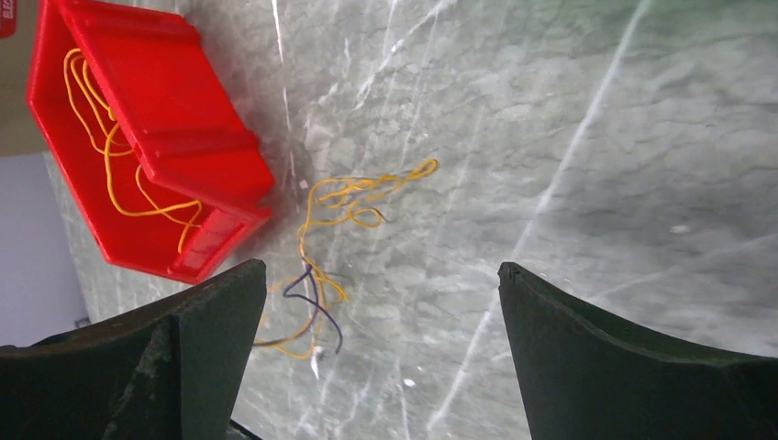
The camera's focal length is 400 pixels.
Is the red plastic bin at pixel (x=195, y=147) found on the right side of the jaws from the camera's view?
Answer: Nope
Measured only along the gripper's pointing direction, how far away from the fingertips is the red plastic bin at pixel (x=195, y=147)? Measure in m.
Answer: 0.097m
